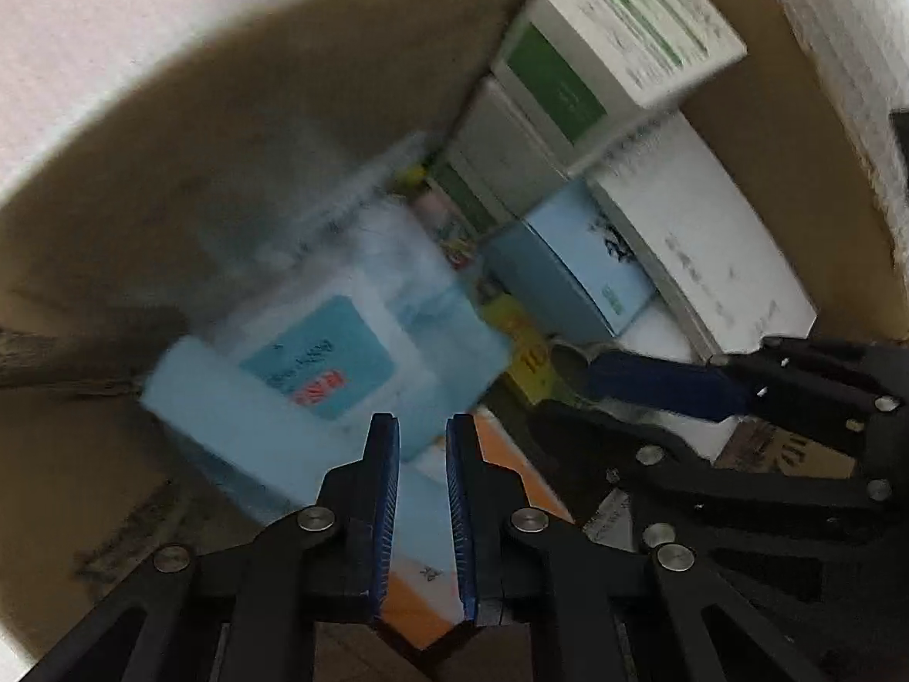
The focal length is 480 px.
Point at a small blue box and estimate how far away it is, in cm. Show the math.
Position in the image: (578, 273)
Edge pixels: (527, 215), (612, 340)
Apparent span = √((612 - 527)² + (340 - 215)²) = 151 px
Physical span ≈ 5.7 cm
Depth = focal length × physical span / apparent span = 480 × 5.7 / 151 = 18.1 cm
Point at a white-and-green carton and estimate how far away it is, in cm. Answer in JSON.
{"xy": [632, 25], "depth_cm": 11.4}
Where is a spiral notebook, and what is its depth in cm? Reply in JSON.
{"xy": [694, 242], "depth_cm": 16.9}
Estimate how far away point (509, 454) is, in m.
0.205
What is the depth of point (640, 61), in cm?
11.2
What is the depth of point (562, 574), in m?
0.063
